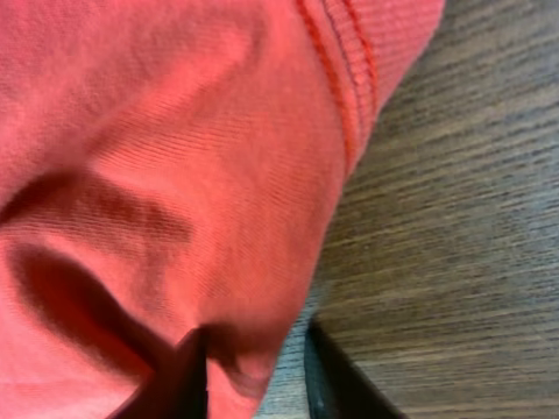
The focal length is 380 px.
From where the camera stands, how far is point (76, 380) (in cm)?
10.3

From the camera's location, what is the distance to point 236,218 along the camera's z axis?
0.079m

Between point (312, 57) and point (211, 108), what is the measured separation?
0.020 m

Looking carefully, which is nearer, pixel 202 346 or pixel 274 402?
pixel 202 346

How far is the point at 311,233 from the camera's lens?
0.081 metres

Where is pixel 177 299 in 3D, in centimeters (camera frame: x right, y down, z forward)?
(-2.5, 2.2, 9.0)

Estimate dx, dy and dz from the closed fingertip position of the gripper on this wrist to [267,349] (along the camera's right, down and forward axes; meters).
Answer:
(0.001, 0.001, 0.000)

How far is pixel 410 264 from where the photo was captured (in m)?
0.084

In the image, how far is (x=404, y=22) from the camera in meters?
0.063

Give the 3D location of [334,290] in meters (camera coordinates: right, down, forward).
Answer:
(0.013, 0.019, 0.090)

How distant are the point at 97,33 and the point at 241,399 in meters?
0.096

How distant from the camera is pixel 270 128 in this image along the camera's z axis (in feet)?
0.231

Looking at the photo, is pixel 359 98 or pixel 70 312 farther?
pixel 70 312

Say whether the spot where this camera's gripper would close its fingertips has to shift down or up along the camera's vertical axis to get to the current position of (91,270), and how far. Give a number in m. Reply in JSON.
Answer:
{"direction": "up", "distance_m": 0.020}

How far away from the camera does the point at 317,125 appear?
7.0 cm

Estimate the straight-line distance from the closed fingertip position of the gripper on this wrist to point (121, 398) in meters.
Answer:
0.045

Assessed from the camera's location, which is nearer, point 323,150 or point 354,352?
point 323,150

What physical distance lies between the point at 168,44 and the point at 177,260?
0.148ft

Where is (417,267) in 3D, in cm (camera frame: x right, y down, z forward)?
(3.0, 1.3, 8.4)

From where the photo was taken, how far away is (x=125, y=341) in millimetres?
98

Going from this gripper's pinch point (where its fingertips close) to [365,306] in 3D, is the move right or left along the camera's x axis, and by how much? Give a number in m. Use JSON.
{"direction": "right", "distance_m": 0.024}

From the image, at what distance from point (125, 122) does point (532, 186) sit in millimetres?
79

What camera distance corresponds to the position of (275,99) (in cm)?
6.8

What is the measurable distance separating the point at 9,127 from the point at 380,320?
9.0cm
